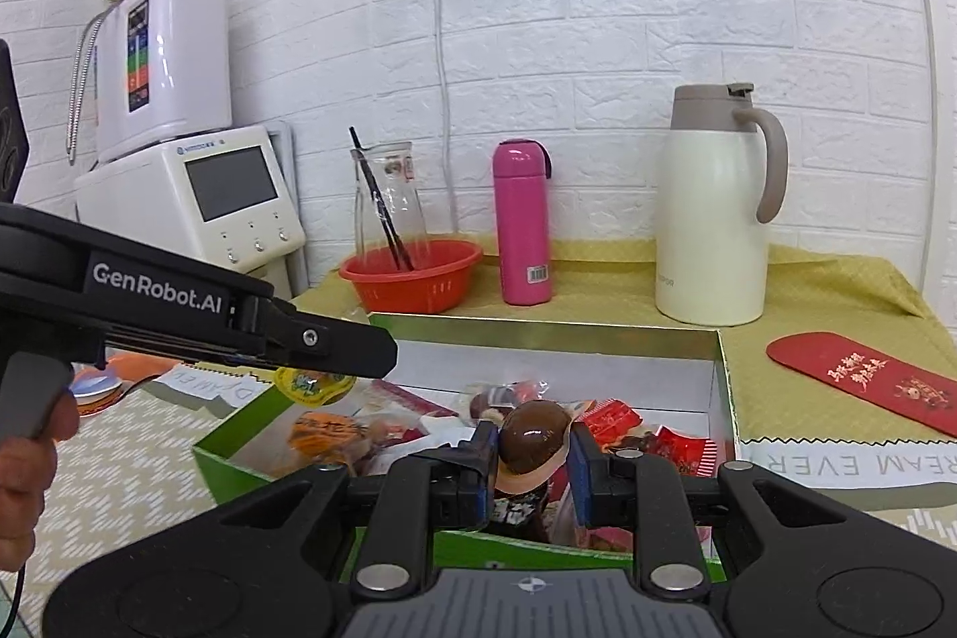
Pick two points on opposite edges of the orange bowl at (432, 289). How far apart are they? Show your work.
Actual size ≈ 15.7 cm
Opposite edges: (341, 276), (470, 276)
Size in pixels = 470 - 341 = 129 px
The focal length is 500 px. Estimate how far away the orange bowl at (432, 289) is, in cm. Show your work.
Distance from the camera = focal length · actual size / size in pixels = 500 · 15.7 / 129 = 60.9 cm
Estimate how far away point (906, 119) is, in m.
0.47
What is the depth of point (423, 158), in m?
0.69
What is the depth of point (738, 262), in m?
0.50
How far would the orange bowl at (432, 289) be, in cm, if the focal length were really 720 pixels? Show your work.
Distance from the camera = focal length · actual size / size in pixels = 720 · 15.7 / 129 = 87.6 cm
